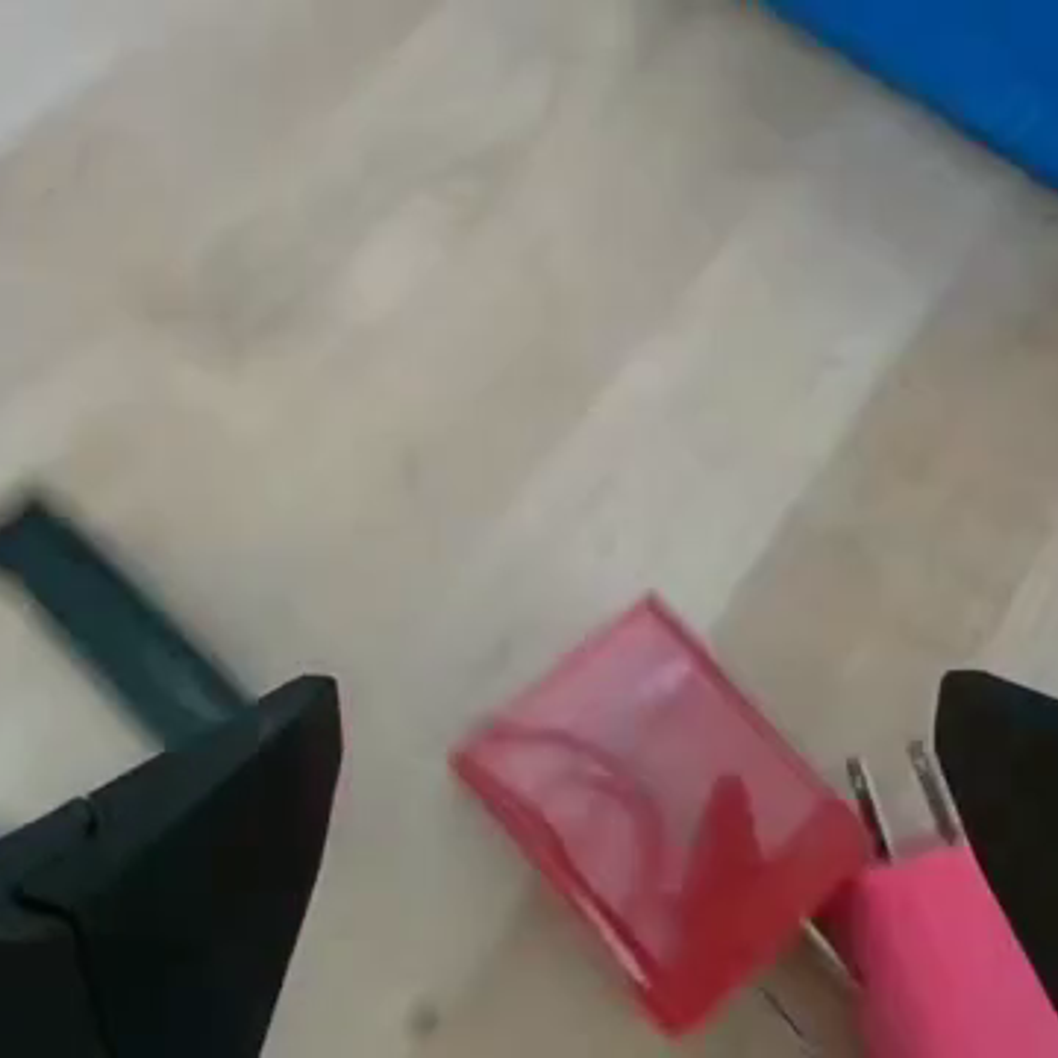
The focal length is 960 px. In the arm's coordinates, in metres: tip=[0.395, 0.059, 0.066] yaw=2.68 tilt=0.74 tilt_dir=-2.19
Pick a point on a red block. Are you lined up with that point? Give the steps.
Red block: at (650, 809)
Where the gripper would land if lowered vertically: (573, 764)
Gap right in the image ≈ 0.012 m
Gap up in the image ≈ -0.008 m
Image right, in the arm's axes = (cos(yaw), sin(yaw)) = (cos(2.68), sin(2.68)) = (-0.895, 0.445)
Image up, in the arm's axes = (-sin(yaw), cos(yaw)) = (-0.445, -0.895)
Move = gap right × image right + gap up × image up = 0.012 × (-0.895, 0.445) + (-0.008) × (-0.445, -0.895) = (-0.007, 0.013) m
New position = tip + move = (0.395, 0.059) + (-0.007, 0.013) = (0.388, 0.072) m
Length of the move = √((-0.007)² + 0.013²) = 0.015 m
Lined up (within 0.02 m)? 0.015 < 0.02, so yes
